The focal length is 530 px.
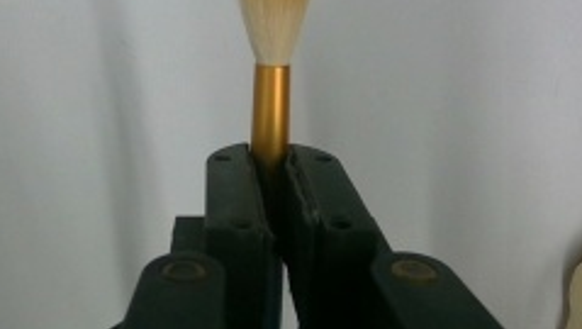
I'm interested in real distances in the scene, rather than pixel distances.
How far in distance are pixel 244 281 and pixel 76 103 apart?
0.11m

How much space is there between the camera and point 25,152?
6.30 inches

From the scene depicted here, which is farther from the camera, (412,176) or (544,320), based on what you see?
(544,320)

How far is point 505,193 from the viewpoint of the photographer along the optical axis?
8.04 inches

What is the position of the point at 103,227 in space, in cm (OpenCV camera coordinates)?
(-6.4, 2.1, 17.3)

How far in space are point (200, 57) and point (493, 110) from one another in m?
0.10

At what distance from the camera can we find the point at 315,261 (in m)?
0.08

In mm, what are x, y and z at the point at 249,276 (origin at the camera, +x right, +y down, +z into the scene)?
(-6, 15, 73)

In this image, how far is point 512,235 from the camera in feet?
0.69

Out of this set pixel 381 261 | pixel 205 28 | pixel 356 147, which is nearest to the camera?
pixel 381 261

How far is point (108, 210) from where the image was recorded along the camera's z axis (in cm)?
17.2

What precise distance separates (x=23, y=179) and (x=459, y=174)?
0.15 meters

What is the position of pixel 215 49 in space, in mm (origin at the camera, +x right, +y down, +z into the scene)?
(-24, -36, 166)

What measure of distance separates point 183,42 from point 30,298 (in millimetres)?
102

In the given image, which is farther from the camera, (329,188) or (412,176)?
(412,176)

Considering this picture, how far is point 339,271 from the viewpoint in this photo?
76 mm

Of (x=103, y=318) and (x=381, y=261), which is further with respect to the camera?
(x=103, y=318)

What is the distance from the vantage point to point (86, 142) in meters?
0.16

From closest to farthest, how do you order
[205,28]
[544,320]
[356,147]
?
[205,28], [356,147], [544,320]

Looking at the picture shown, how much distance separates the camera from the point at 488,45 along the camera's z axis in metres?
0.19

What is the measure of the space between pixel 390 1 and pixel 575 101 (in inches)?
3.10

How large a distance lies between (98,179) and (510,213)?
0.15m

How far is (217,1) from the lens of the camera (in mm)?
162
